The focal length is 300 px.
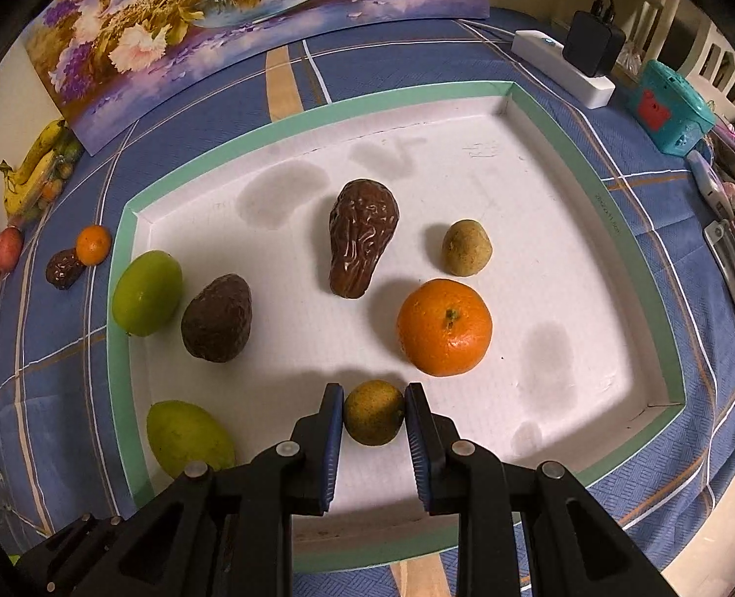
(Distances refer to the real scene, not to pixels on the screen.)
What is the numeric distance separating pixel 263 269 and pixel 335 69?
192 millimetres

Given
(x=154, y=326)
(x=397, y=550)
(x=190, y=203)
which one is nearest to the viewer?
(x=397, y=550)

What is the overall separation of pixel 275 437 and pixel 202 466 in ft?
0.216

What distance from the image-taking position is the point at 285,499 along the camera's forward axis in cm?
6.0

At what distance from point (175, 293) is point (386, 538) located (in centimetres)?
16.3

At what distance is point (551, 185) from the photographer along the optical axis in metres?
0.152

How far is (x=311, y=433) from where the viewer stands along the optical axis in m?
0.086

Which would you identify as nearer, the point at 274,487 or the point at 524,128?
the point at 274,487

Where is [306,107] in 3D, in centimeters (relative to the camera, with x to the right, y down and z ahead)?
(-4.5, -14.3, 18.8)

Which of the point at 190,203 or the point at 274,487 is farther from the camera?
the point at 190,203

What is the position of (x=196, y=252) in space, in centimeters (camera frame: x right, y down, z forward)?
(-10.6, -2.9, 16.3)

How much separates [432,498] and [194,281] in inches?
6.44

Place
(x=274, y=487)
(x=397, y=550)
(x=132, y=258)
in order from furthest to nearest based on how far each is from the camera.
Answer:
(x=132, y=258), (x=397, y=550), (x=274, y=487)

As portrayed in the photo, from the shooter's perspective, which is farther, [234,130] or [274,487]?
[234,130]

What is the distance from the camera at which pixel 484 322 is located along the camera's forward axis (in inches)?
4.15

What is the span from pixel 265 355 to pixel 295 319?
0.077 feet

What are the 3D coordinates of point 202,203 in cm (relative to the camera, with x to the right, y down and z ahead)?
(-11.1, -6.5, 17.5)

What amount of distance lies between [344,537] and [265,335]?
107 millimetres

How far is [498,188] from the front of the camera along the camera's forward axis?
155 mm

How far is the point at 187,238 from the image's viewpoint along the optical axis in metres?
0.168

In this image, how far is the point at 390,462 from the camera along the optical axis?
11.8 centimetres

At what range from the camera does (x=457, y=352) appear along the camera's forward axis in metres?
0.103

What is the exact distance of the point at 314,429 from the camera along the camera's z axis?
0.088 m
